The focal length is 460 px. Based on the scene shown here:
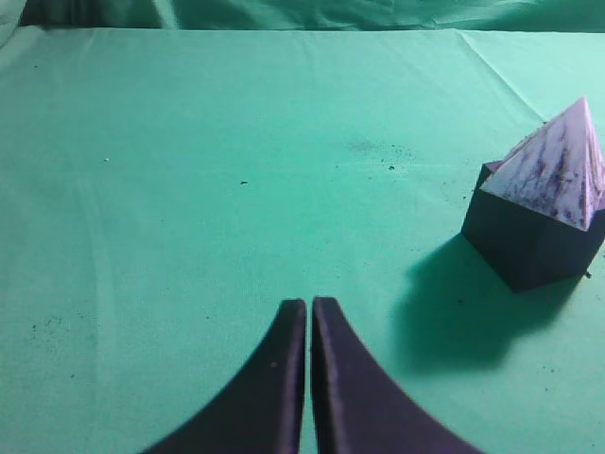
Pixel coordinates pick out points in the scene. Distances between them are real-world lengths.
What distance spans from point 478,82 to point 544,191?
0.320 m

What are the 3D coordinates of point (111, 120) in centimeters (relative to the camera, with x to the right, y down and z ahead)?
(-19.0, -9.0, 46.5)

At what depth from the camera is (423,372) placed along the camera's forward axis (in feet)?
0.840

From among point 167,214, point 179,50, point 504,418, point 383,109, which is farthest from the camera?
point 179,50

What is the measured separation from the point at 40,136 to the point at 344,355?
0.441 meters

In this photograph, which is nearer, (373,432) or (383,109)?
(373,432)

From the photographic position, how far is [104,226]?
1.137ft

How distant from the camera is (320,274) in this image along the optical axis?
12.26 inches

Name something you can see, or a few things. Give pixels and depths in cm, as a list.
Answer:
- table (190, 189): 38.3 cm

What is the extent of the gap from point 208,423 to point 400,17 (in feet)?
2.369

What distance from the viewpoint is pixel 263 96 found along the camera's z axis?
515 mm

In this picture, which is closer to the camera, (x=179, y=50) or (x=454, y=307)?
(x=454, y=307)

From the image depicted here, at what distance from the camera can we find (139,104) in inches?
19.37

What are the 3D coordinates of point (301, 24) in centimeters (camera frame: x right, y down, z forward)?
(-0.2, -27.7, 69.0)

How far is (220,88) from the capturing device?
0.526 meters

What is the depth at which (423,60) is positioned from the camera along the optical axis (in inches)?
23.64

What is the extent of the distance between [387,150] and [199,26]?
1.313 feet

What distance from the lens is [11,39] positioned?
61.1 centimetres
